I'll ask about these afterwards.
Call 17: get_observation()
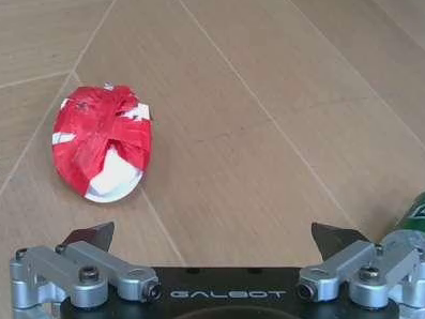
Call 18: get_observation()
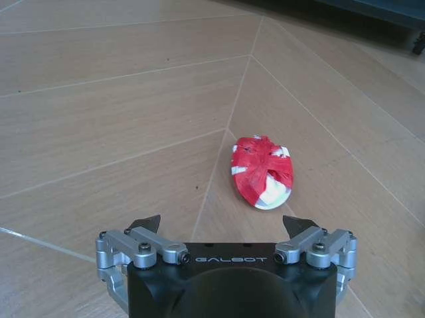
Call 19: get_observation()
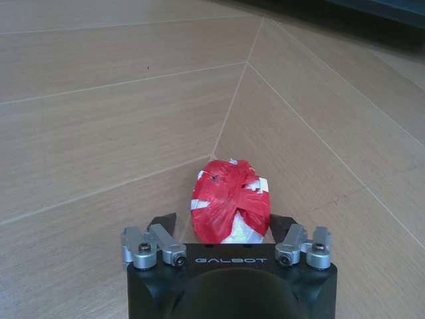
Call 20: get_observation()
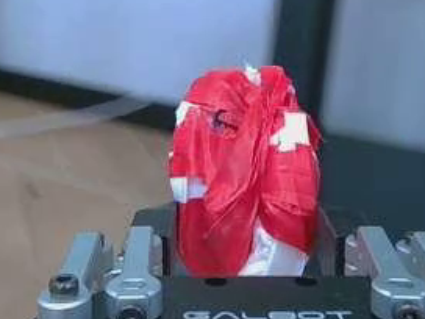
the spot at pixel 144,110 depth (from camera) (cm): 109.4
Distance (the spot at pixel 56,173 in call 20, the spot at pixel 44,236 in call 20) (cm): 18.0
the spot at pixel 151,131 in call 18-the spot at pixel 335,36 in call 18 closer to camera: spot at pixel 151,131 in call 18
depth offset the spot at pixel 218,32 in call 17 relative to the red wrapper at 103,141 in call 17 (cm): 15.0
